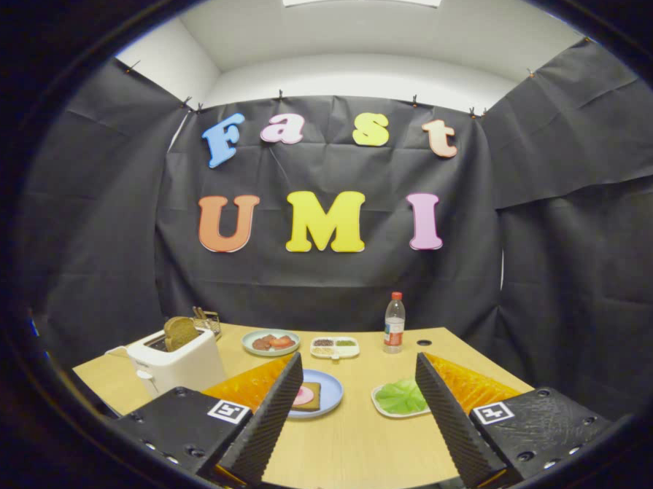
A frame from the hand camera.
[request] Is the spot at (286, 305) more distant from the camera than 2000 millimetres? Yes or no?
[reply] No
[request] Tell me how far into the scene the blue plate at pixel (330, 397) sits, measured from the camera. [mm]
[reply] Maybe 402 millimetres.
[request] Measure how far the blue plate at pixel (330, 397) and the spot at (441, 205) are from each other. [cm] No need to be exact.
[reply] I'd say 102 centimetres.
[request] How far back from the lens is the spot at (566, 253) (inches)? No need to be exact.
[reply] That's 21 inches.
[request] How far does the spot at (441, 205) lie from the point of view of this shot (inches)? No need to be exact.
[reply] Its depth is about 40 inches.
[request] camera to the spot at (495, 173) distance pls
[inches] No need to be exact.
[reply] Maybe 38 inches.
